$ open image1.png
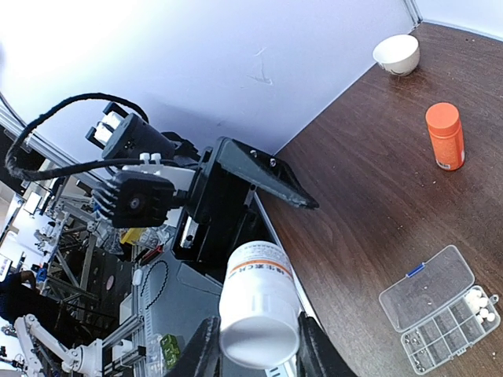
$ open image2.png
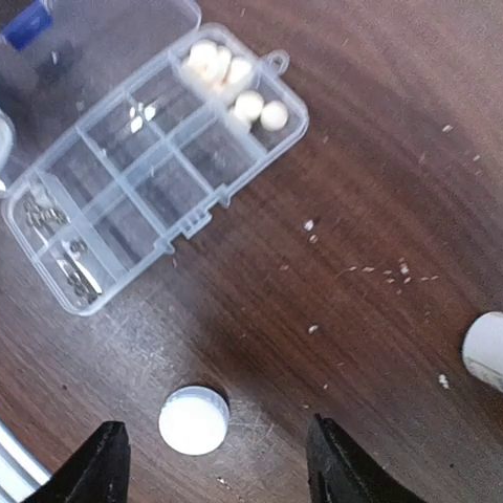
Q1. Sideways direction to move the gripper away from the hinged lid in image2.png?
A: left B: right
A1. B: right

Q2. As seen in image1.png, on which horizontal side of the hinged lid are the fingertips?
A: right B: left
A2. B: left

